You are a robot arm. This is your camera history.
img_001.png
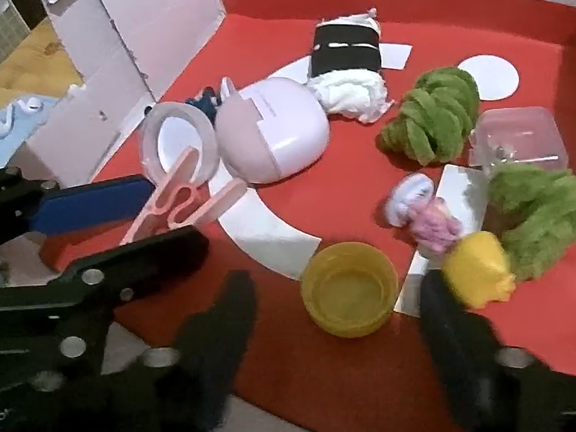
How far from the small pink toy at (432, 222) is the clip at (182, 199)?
Approx. 9.8 cm.
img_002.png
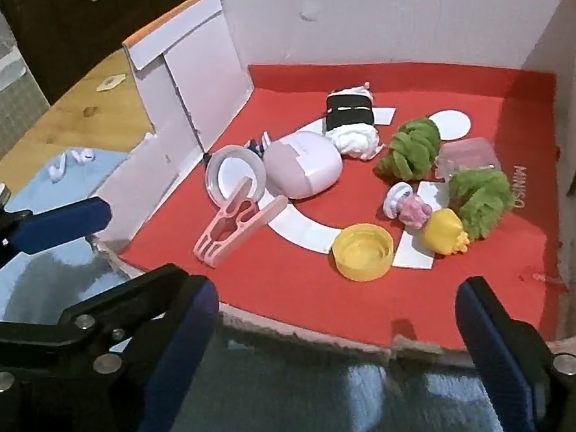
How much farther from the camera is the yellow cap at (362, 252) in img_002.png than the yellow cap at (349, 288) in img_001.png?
7.8 cm.
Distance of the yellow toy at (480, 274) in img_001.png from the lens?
Approx. 10.9 cm.
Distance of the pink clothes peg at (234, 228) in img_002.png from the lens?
Approx. 22.8 cm.
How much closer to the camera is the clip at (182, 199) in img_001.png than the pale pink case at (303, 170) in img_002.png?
7.9 cm.
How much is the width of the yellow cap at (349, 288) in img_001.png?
Approx. 3.1 cm.
